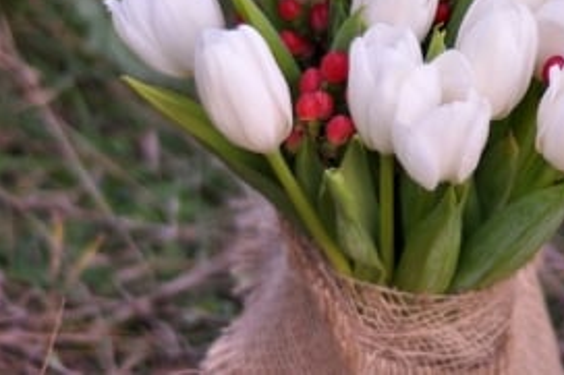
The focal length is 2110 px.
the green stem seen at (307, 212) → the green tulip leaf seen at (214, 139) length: 55 mm
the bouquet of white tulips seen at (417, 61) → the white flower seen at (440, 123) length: 31 mm
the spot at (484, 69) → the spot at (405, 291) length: 118 mm
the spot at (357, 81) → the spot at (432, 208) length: 77 mm
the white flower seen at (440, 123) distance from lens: 851 mm
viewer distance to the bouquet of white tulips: 868 mm
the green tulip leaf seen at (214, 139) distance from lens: 940 mm
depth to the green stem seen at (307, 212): 923 mm
